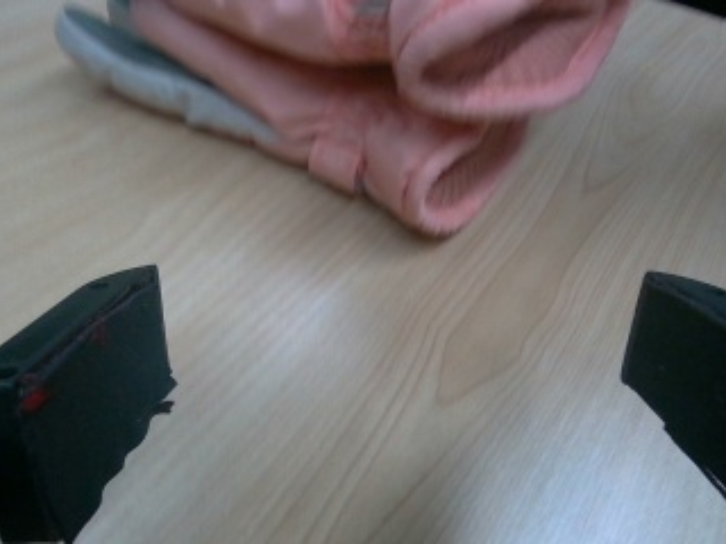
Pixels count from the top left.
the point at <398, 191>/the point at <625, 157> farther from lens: The point at <625, 157>
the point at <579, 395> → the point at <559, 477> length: 2.9 cm
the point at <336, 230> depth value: 19.6 cm
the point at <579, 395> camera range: 16.0 cm
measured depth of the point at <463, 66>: 15.4 cm
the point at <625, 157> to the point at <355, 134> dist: 14.4 cm
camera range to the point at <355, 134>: 18.3 cm
